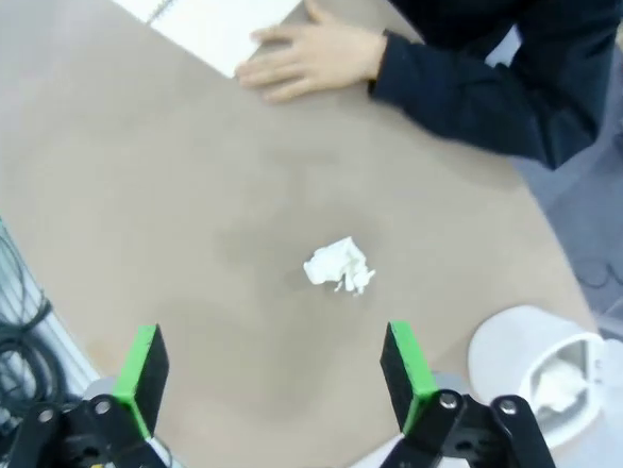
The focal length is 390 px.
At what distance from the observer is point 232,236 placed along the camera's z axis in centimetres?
43.6

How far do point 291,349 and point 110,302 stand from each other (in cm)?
23.6

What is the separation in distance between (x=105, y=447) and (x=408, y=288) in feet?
1.338

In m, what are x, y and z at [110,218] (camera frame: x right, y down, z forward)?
(-0.246, -0.020, 0.430)

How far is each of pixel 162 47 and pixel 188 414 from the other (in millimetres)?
468

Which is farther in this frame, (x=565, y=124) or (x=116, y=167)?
(x=116, y=167)

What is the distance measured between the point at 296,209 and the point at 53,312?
1.630 feet

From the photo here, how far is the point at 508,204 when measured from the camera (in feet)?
1.457

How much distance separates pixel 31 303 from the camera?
0.575 m

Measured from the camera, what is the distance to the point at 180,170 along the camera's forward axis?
42.9cm

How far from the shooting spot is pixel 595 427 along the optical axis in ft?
1.553

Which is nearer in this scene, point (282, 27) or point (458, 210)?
point (282, 27)

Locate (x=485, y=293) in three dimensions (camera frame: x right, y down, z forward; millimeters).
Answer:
(219, 73, 450)

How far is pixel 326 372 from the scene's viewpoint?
1.476 ft

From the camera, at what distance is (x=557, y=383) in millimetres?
365

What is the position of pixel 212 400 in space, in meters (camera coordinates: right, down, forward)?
(-0.126, 0.210, 0.448)

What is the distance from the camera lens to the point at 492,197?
44.3cm

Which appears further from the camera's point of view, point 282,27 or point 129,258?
point 129,258

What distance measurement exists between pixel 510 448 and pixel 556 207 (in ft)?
5.282

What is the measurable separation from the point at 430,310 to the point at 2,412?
2.794ft

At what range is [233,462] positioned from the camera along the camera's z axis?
455mm
